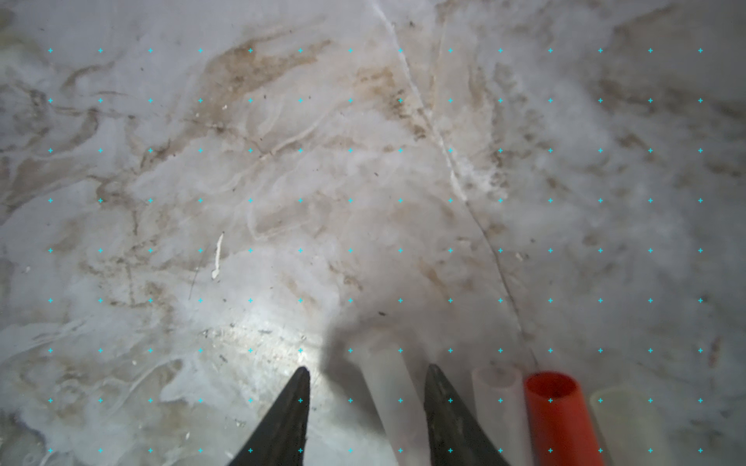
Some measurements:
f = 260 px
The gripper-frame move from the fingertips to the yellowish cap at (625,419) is 3 inches to the right, 0 inches down and 0 inches back.
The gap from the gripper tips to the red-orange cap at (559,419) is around 2 inches.
